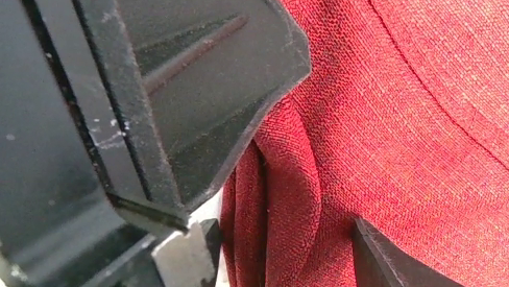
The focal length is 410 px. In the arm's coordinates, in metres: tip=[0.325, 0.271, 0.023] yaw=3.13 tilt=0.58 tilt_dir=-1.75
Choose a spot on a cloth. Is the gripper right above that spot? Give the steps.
Cloth: pixel (459, 117)
Spot straight below the gripper: (284, 230)
Gap right in the image ≈ 0.063 m
Gap up in the image ≈ 0.040 m
Image right, in the arm's axes = (cos(yaw), sin(yaw)) = (cos(3.13), sin(3.13)) = (-1.000, 0.012)
Image up, in the arm's axes = (-sin(yaw), cos(yaw)) = (-0.012, -1.000)
Move = gap right × image right + gap up × image up = 0.063 × (-1.000, 0.012) + 0.040 × (-0.012, -1.000) = (-0.063, -0.039) m
Target = tip + move = (0.325, 0.271) + (-0.063, -0.039) = (0.262, 0.232) m
Distance to move = √((-0.063)² + (-0.039)²) = 0.074 m
Lined up (within 0.02 m)? 0.074 ≥ 0.02, so no
